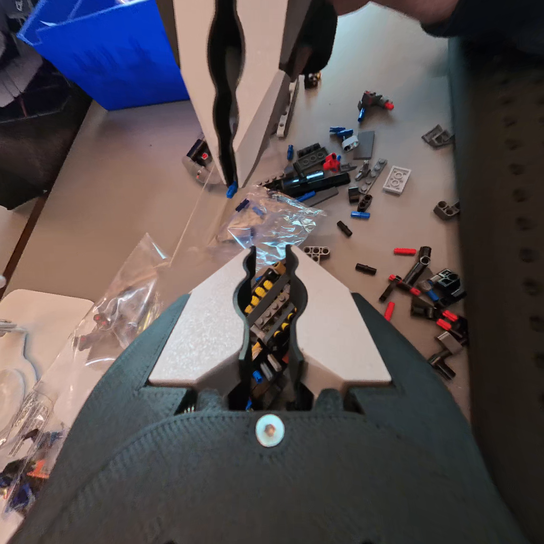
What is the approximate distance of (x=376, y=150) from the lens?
22.2 cm

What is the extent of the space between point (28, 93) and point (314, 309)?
18.98 inches

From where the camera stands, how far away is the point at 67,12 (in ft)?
1.008

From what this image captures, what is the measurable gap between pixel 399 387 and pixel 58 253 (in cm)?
38.9

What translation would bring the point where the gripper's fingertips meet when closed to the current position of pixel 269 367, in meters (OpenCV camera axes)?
(-0.002, 0.085, 0.015)

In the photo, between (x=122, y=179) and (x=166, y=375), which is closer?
(x=166, y=375)

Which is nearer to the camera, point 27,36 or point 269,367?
point 269,367

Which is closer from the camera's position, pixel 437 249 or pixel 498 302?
pixel 498 302

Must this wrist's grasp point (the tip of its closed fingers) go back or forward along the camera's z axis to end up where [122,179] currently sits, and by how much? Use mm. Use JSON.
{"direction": "forward", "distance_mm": 152}

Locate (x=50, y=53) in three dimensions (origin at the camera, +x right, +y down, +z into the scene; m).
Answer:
(-0.269, -0.266, 0.278)

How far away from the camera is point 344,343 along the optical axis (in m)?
0.073

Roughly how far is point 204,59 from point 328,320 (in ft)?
0.478

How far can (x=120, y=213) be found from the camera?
28.6 centimetres

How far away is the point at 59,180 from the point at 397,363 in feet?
1.558

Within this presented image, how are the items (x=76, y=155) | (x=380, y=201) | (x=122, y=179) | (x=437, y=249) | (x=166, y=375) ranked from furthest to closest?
(x=76, y=155)
(x=122, y=179)
(x=380, y=201)
(x=437, y=249)
(x=166, y=375)

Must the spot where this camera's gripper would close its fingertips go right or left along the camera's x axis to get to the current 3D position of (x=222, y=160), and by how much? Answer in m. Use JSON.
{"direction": "left", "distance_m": 0.030}

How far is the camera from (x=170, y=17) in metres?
0.118

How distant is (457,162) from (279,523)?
25.5 cm

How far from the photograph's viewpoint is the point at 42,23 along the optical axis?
0.919ft

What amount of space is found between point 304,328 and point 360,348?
0.018 meters

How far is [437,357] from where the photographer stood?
15.6 centimetres

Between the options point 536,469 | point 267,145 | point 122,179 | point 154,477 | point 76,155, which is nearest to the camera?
point 154,477

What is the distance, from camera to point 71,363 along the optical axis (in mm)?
186

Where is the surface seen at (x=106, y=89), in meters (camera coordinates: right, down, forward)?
(-0.231, -0.255, 0.320)

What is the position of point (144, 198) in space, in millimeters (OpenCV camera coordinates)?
(-159, -92, 283)

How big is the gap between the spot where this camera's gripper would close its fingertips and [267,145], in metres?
0.167

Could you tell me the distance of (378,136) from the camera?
0.226 m
